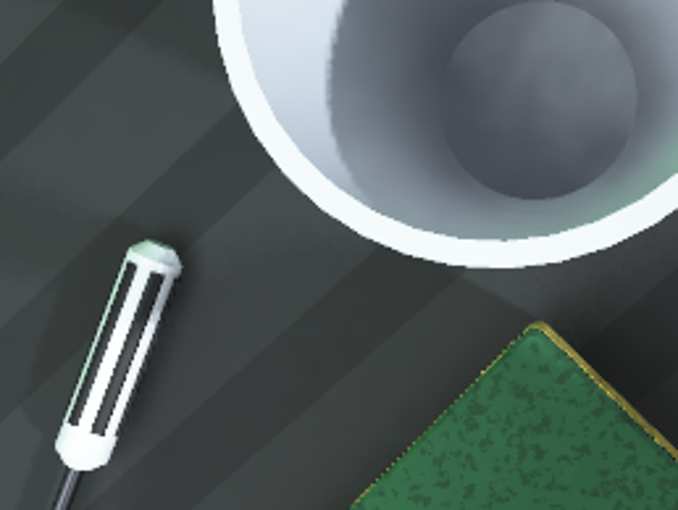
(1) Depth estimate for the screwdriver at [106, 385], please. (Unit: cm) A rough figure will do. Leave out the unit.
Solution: 23
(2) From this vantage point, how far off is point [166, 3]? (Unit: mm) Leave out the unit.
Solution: 235
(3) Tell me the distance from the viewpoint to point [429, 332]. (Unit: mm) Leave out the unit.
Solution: 221
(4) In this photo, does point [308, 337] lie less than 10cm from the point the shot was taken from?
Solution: No.
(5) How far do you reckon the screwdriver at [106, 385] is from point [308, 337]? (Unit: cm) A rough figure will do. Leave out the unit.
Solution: 4
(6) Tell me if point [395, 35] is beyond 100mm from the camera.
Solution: Yes.
